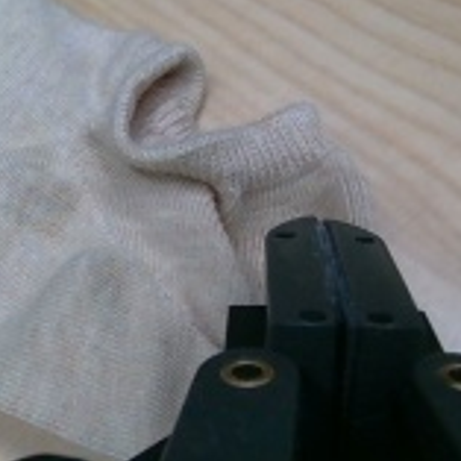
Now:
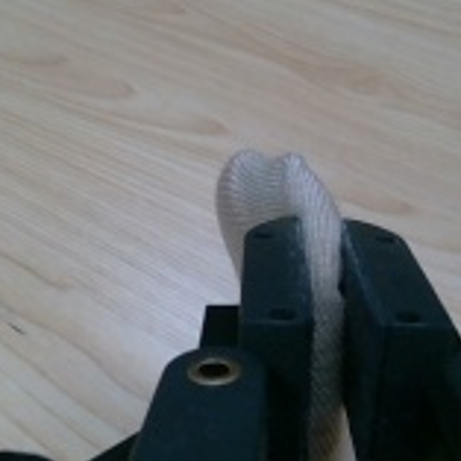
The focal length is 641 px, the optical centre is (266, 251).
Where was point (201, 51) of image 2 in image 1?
out of view
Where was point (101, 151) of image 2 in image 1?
out of view
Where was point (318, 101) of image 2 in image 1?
out of view
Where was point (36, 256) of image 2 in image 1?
out of view
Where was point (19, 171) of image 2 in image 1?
out of view
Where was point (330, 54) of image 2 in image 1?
out of view
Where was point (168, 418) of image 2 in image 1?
on the gripper
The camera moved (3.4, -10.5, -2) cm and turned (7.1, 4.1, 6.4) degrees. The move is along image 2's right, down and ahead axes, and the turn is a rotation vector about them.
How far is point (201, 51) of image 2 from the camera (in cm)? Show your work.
In image 1: out of view, so can't triangulate
Depth ≈ 30.2 cm
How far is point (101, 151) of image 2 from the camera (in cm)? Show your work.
In image 1: out of view, so can't triangulate
Depth ≈ 26.2 cm
